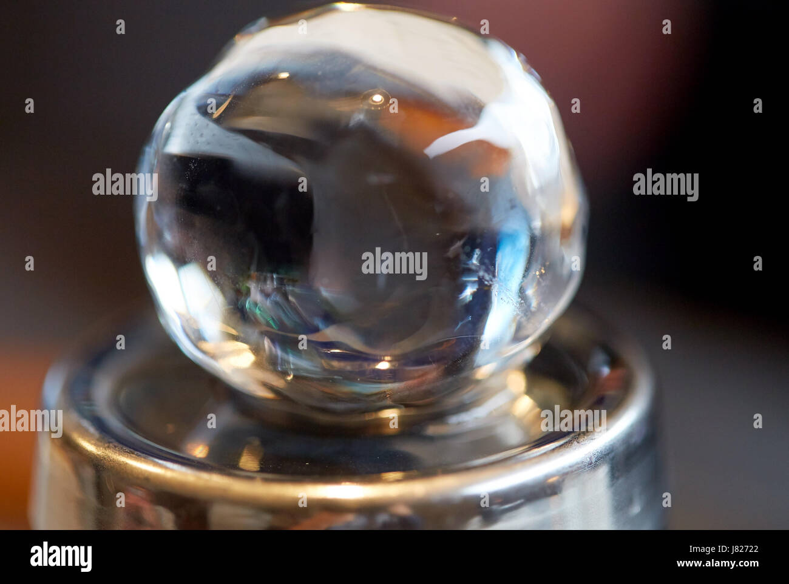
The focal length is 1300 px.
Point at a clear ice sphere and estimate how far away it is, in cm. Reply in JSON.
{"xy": [362, 212], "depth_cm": 16.3}
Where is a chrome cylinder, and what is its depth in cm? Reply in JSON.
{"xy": [348, 465], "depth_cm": 17.5}
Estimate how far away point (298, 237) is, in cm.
16.5
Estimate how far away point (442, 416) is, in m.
0.189
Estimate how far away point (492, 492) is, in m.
0.161
